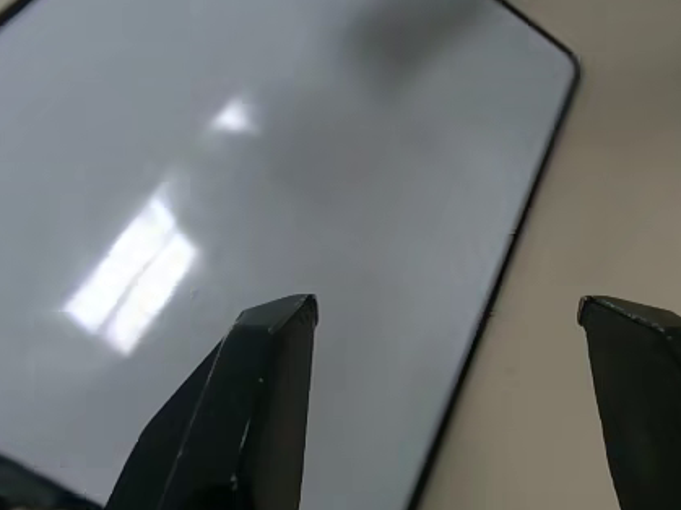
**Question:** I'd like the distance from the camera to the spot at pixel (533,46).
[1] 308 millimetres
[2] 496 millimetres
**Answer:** 1

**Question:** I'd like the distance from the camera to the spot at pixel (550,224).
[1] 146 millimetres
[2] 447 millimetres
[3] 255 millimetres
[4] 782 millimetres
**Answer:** 3

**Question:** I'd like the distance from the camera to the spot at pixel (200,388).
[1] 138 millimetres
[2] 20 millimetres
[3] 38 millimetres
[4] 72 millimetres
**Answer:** 4

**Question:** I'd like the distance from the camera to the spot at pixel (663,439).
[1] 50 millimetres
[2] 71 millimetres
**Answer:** 2

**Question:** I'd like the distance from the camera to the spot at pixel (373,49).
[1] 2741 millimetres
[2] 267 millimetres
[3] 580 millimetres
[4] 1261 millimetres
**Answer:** 2

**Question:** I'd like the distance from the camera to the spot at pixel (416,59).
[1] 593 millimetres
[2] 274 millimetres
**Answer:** 2

